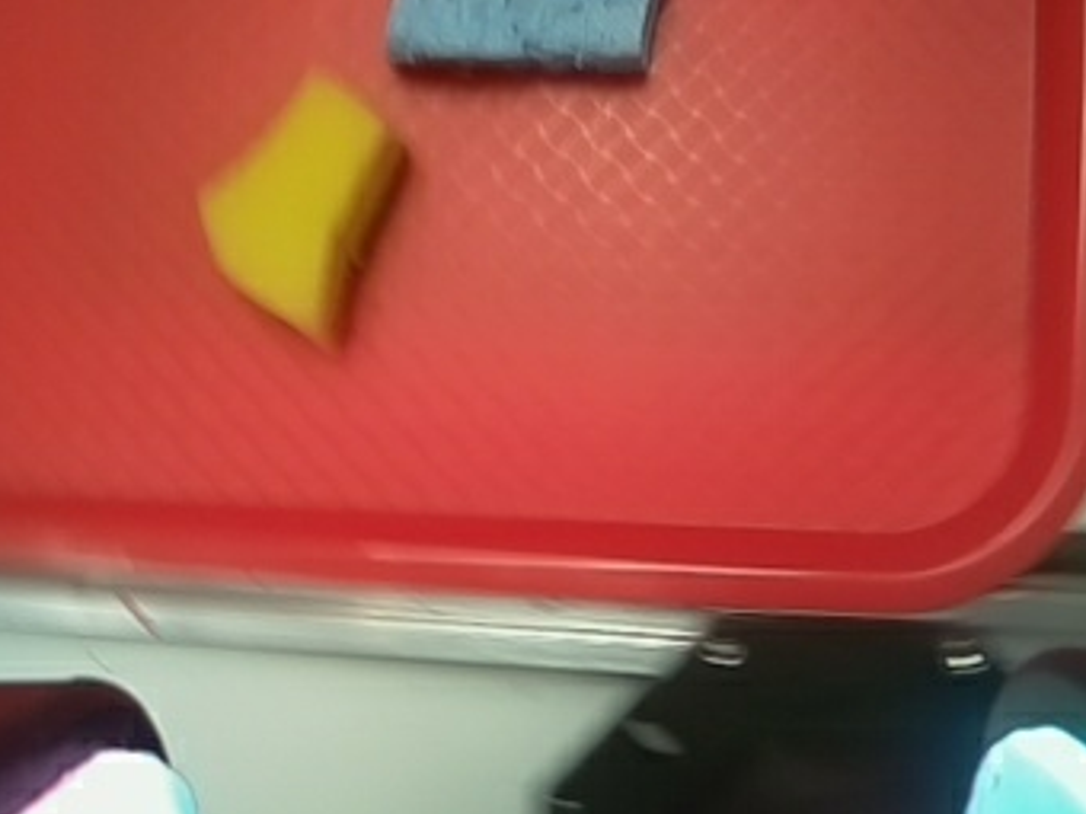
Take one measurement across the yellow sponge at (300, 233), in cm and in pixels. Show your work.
True size ≈ 5.8 cm
Edges: (245, 296), (392, 132)
Size in the image = sqrt((392 - 245)^2 + (296 - 132)^2) = 220 px
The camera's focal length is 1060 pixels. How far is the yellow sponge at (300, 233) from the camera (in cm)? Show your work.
Distance = focal length * true size / size in the image = 1060 * 5.8 / 220 = 27.9 cm
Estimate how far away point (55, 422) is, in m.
0.296
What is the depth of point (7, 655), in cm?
29.2
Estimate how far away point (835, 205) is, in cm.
27.4
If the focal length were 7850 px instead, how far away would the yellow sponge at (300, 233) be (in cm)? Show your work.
Distance = focal length * true size / size in the image = 7850 * 5.8 / 220 = 207.0 cm
